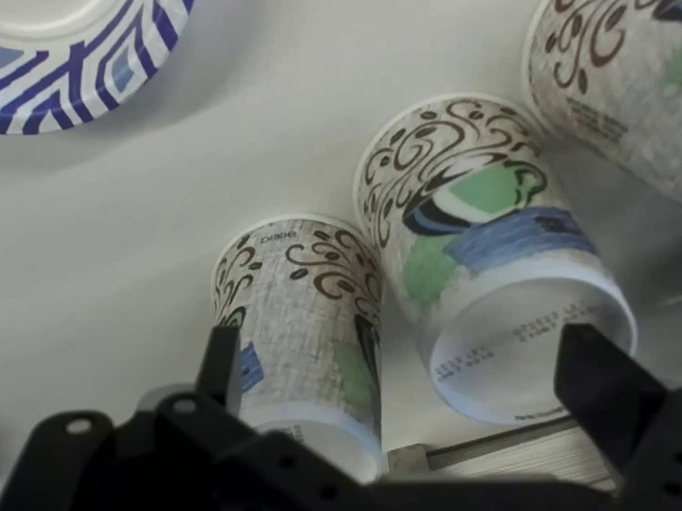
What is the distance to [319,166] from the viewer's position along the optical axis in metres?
0.264

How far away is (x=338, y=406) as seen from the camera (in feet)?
0.607

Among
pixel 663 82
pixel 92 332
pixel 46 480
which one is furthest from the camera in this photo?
pixel 92 332

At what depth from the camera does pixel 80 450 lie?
96mm

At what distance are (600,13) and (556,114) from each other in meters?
0.042

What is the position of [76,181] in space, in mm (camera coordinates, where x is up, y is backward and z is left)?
(34, -260, 119)

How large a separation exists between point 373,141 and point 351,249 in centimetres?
4.8

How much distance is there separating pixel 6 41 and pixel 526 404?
0.229m

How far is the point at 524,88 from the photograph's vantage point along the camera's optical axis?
0.252 metres

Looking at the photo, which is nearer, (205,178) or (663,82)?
(663,82)

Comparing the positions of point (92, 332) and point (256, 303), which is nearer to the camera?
point (256, 303)

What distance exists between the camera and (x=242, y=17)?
0.747 feet

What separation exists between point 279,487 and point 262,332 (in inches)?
5.16

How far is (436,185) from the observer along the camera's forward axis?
8.31 inches

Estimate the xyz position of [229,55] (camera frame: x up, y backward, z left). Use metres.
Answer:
(0.080, -0.235, 0.044)

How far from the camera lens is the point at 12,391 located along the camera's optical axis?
32.9 centimetres

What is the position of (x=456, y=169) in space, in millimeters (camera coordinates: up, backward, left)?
(30, -212, -40)

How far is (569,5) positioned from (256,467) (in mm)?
203

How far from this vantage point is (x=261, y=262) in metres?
0.252

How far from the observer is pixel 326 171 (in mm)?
266

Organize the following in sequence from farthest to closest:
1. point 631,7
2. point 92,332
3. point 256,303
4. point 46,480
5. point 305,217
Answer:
point 92,332 > point 305,217 > point 256,303 > point 631,7 > point 46,480

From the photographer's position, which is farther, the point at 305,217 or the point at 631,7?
the point at 305,217

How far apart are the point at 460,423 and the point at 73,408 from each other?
0.233 meters
